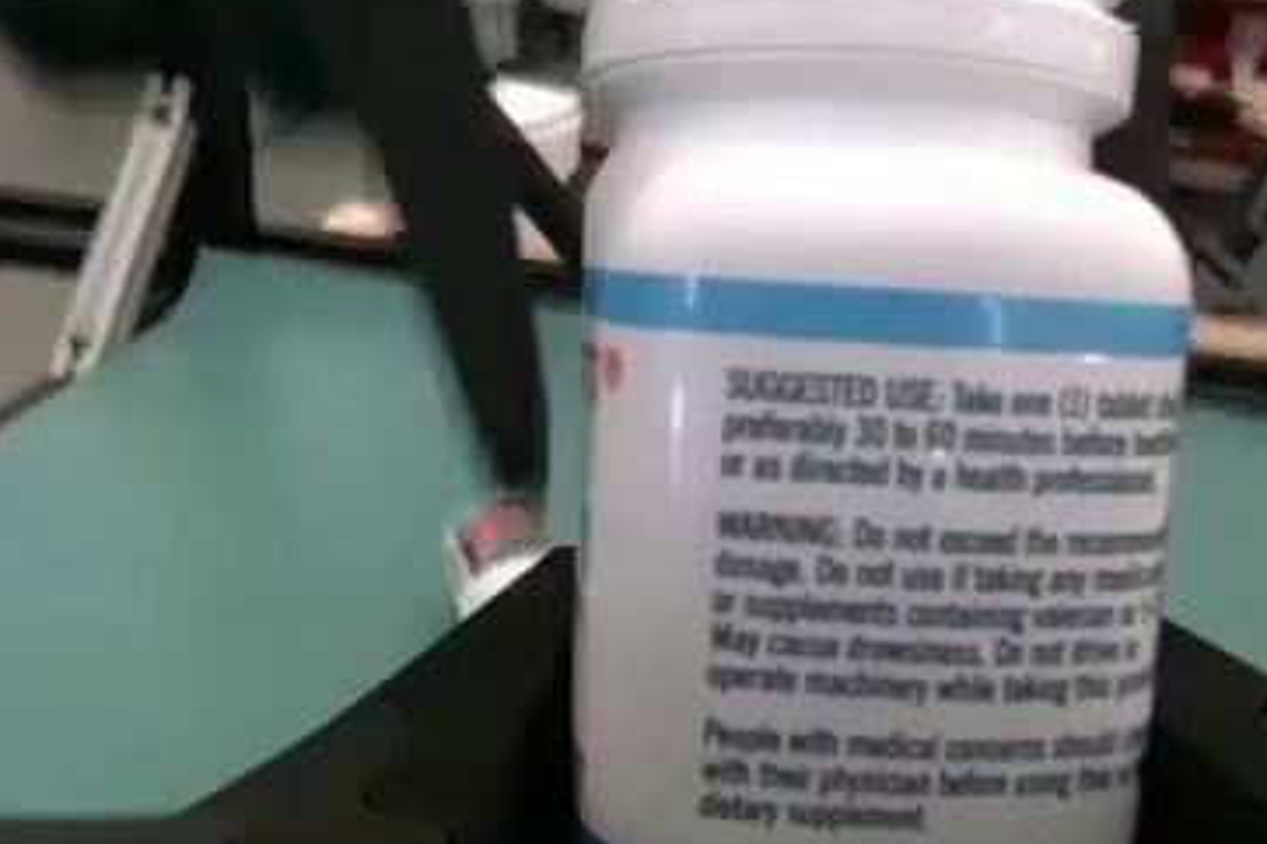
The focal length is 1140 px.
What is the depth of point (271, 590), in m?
0.36
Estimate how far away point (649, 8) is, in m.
0.07
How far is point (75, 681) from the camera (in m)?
0.31
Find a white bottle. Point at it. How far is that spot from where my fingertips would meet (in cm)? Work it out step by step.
Where the fingertips would meet: pixel (779, 582), depth ≈ 10.9 cm
White bottle: pixel (887, 295), depth ≈ 6.4 cm
Forward = object depth - fingertip depth = 6.4 - 10.9 = -4.5 cm
Right of the fingertips ≈ 0.2 cm
Down from the fingertips ≈ -2.4 cm
Straight-line distance = sqrt(forward^2 + right^2 + down^2) = sqrt((-4.5)^2 + 0.2^2 + (-2.4)^2) = 5.1 cm
